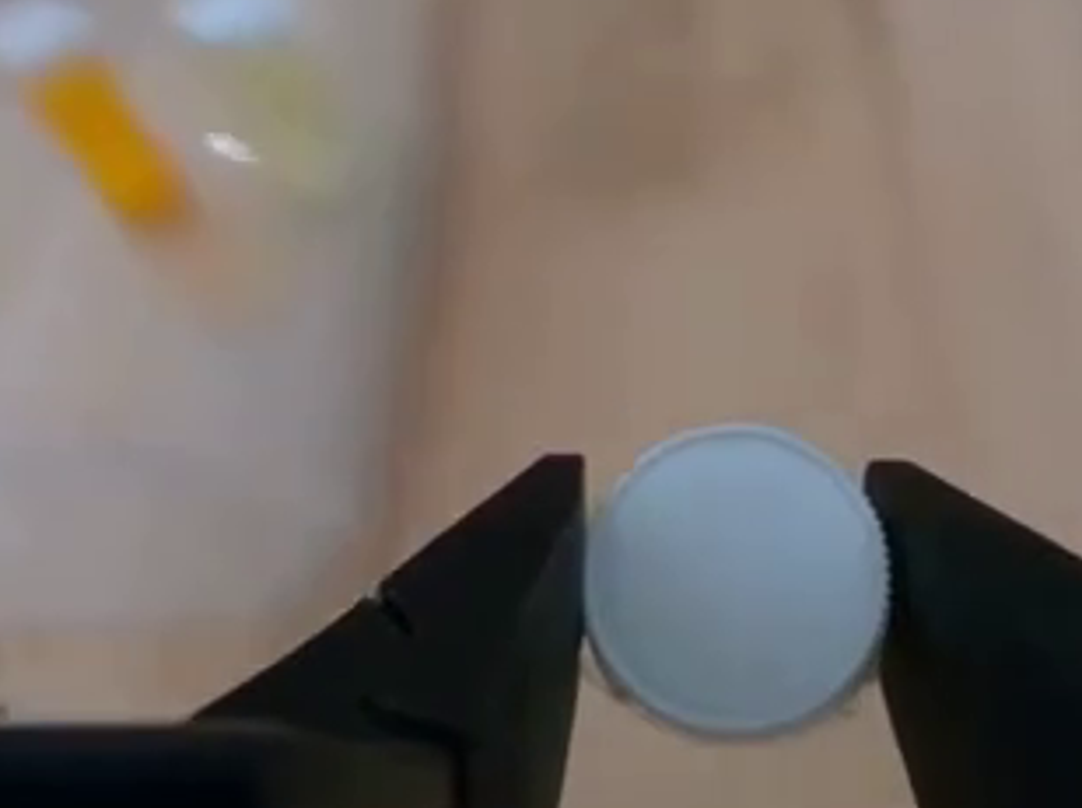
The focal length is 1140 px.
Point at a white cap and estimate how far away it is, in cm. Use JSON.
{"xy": [740, 564], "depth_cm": 9.7}
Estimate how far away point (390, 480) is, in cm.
26.8
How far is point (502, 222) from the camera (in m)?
0.317
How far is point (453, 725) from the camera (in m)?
0.060
